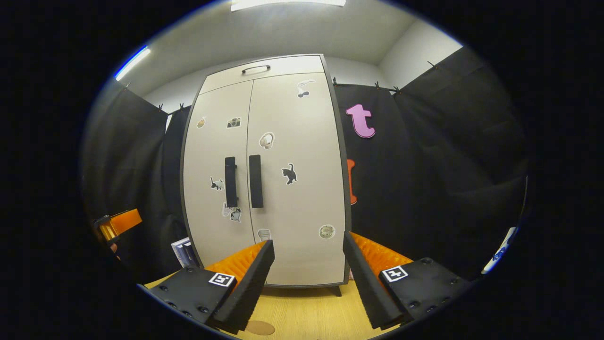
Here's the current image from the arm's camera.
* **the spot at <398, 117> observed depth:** 931 mm.
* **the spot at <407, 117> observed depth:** 893 mm.
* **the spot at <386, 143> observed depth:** 908 mm.
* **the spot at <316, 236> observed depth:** 374 mm.
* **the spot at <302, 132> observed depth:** 400 mm.
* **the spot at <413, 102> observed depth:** 798 mm.
